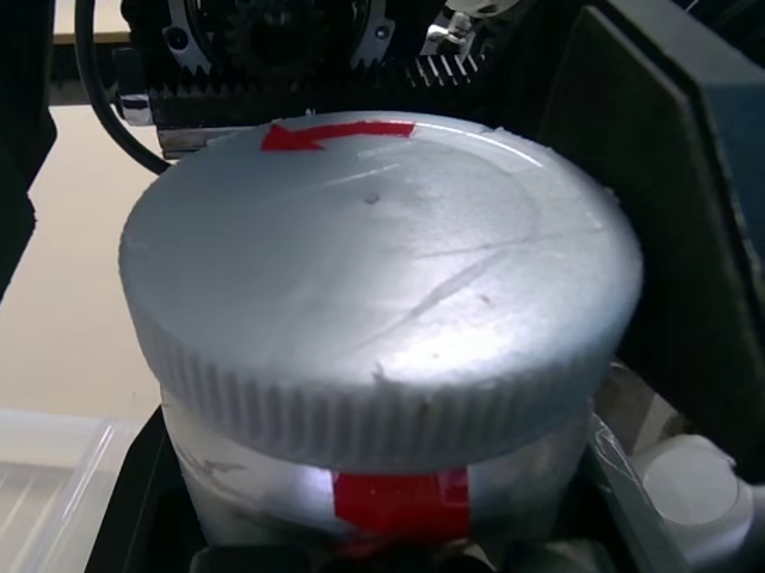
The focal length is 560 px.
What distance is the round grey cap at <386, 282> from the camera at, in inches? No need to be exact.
2 inches
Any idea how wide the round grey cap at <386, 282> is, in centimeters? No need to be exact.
5 centimeters
